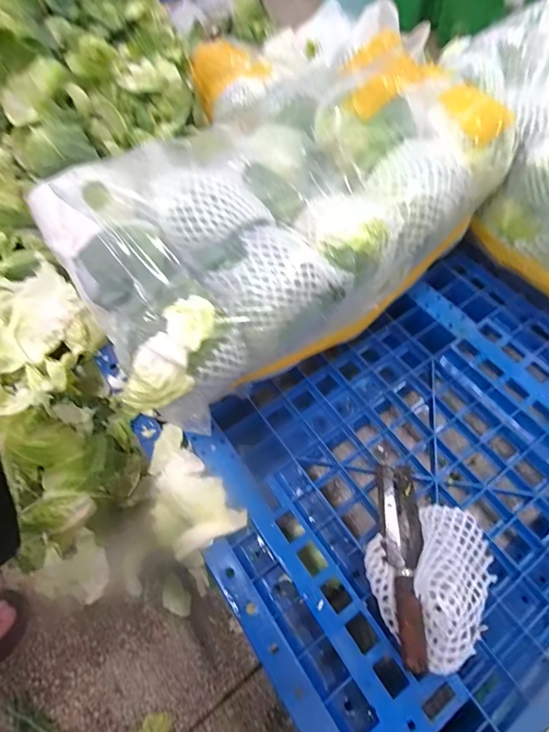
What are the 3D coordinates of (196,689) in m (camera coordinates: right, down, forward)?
(-0.118, 0.488, 0.569)

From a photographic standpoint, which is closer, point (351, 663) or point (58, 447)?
point (351, 663)

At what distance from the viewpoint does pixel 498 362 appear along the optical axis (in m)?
0.677

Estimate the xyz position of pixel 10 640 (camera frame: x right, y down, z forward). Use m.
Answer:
(-0.425, 0.443, 0.609)

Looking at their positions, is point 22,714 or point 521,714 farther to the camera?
point 22,714

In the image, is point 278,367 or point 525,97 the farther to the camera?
point 525,97

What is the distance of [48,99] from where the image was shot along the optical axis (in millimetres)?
1029

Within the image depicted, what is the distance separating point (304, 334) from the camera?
544 millimetres

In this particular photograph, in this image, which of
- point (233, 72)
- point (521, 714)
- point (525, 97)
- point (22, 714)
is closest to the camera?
point (521, 714)

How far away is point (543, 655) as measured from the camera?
0.464 meters

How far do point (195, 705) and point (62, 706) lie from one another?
20.1cm

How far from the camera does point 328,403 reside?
0.644 m

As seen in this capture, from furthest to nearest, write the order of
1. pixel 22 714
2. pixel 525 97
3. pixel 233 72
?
1. pixel 233 72
2. pixel 525 97
3. pixel 22 714

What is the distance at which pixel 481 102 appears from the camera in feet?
1.827

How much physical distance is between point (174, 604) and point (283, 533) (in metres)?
0.243

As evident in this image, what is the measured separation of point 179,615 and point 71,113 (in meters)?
1.272

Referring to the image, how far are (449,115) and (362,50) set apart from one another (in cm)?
23.0

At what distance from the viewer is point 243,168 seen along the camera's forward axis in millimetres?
546

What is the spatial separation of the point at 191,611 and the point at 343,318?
1.758 feet

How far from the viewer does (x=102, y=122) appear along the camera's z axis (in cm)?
113.2

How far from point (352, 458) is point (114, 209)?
520mm

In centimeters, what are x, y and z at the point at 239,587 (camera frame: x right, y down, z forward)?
(-4.9, 30.6, 52.2)

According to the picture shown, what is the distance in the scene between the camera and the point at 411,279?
0.653 metres
